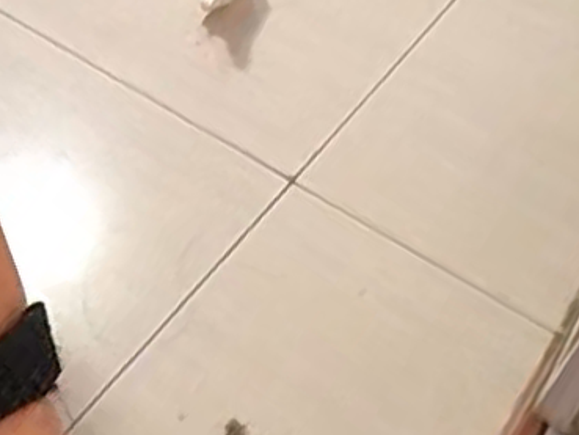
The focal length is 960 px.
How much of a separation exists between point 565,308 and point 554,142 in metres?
0.135

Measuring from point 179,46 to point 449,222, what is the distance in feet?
0.774

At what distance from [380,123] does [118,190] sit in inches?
7.44

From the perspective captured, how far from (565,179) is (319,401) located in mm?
235

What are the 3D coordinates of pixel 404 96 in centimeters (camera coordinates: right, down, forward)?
(8.2, -8.7, 70.5)

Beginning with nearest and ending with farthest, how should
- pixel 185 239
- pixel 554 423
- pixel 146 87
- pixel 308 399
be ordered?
pixel 554 423 → pixel 308 399 → pixel 185 239 → pixel 146 87

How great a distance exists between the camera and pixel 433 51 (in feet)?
2.440

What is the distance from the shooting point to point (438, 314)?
23.00 inches

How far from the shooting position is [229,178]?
25.07 inches

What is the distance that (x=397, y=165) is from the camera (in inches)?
25.93

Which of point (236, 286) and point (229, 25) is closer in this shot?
point (236, 286)

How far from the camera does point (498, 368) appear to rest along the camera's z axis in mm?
565

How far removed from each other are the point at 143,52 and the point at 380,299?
26.5cm

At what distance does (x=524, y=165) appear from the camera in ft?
2.172

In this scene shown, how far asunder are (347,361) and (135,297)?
0.437 feet

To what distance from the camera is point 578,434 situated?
411 millimetres

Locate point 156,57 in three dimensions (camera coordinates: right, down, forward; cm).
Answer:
(-9.8, -11.8, 70.2)

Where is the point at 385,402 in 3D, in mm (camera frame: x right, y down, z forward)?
(51, 100, 540)

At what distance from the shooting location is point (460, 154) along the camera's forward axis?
670 mm

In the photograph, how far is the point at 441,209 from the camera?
2.091ft

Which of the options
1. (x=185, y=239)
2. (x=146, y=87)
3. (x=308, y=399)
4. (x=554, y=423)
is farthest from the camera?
(x=146, y=87)

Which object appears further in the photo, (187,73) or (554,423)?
(187,73)

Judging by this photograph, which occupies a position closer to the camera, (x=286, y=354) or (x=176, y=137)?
(x=286, y=354)
